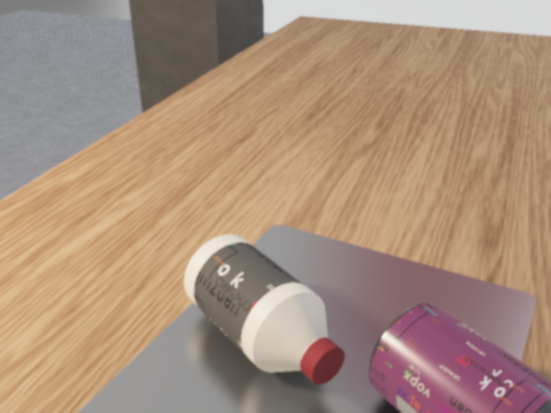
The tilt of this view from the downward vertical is 60 degrees.
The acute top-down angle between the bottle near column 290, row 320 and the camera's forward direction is 37 degrees.
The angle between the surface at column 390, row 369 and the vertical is 20 degrees.
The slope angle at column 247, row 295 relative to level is 35 degrees.
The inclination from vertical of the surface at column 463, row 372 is 63 degrees.
